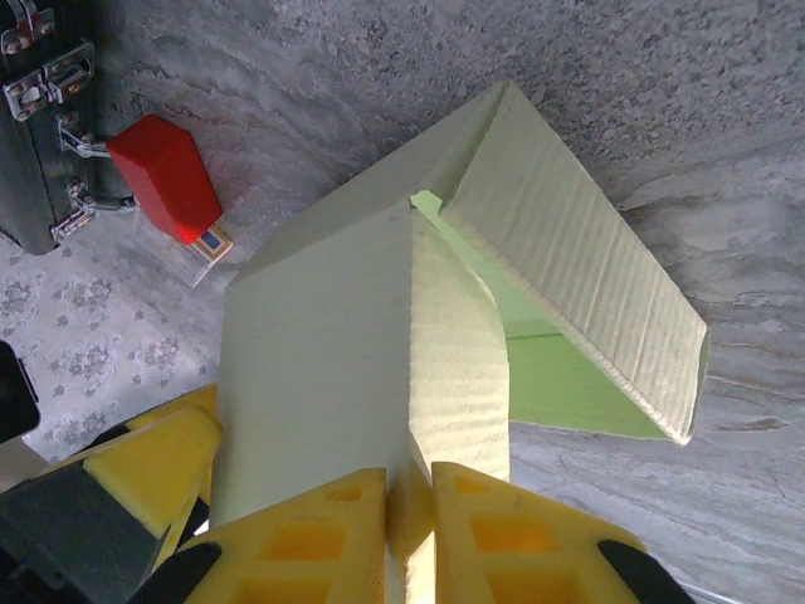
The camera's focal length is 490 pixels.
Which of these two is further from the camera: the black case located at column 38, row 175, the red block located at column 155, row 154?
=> Of the black case located at column 38, row 175 and the red block located at column 155, row 154, the more distant from the viewpoint is the black case.
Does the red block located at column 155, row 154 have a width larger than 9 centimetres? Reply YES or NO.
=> NO.
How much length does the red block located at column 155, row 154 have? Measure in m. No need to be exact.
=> The estimate for the length of the red block located at column 155, row 154 is 0.06 metres.
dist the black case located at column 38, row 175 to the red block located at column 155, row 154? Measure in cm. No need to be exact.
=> The segment joining the black case located at column 38, row 175 and the red block located at column 155, row 154 has a length of 9 centimetres.
